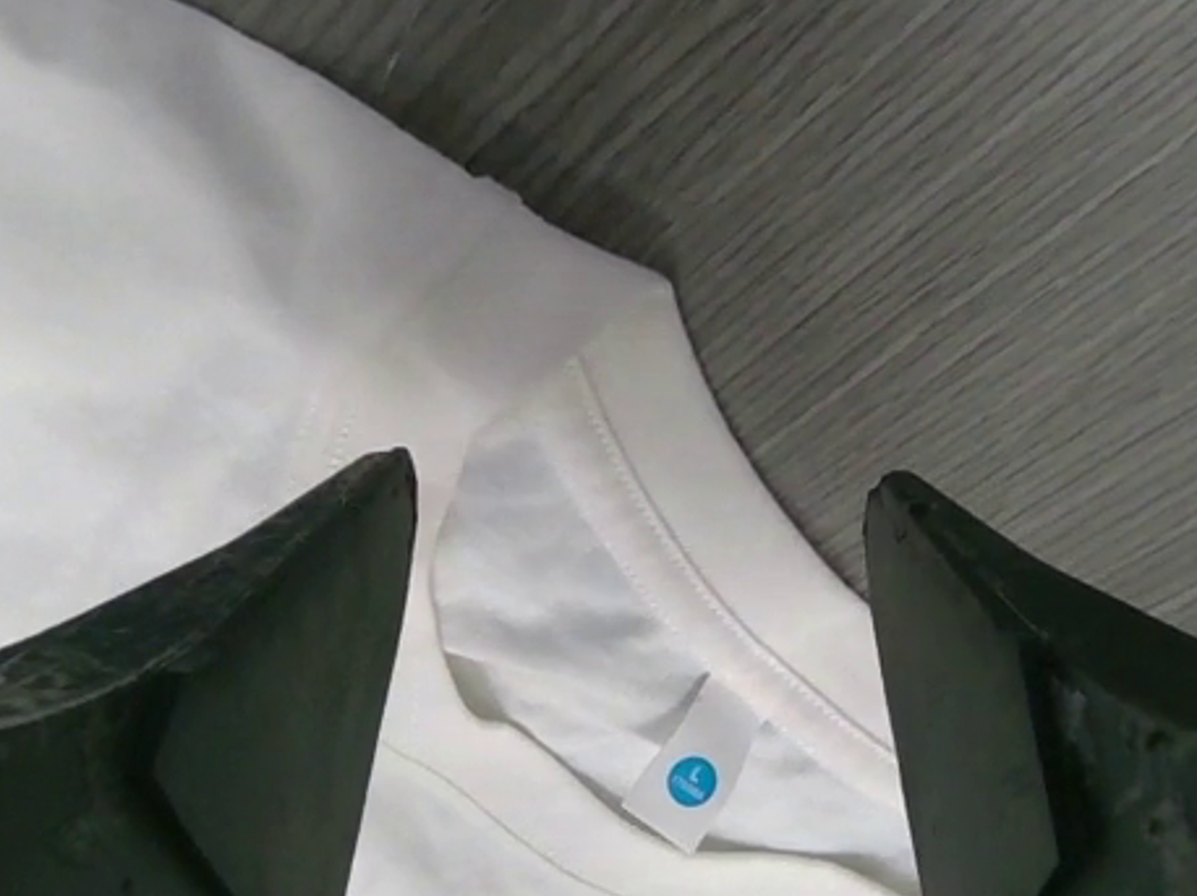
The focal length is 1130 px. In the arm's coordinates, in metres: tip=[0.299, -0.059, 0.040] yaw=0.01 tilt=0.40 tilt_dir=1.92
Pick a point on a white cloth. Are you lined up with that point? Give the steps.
White cloth: pixel (16, 278)
Where the gripper would land: (662, 384)
Gap right in the image ≈ -0.104 m
Gap up in the image ≈ 0.011 m
Image right, in the arm's axes = (cos(yaw), sin(yaw)) = (cos(0.01), sin(0.01)) = (1.000, 0.010)
Image up, in the arm's axes = (-sin(yaw), cos(yaw)) = (-0.010, 1.000)
Move = gap right × image right + gap up × image up = -0.104 × (1.000, 0.010) + 0.011 × (-0.010, 1.000) = (-0.104, 0.010) m
Goal = tip + move = (0.299, -0.059) + (-0.104, 0.010) = (0.195, -0.049) m
Distance to move = √((-0.104)² + 0.010²) = 0.104 m
Lined up (within 0.02 m)? 0.104 ≥ 0.02, so no
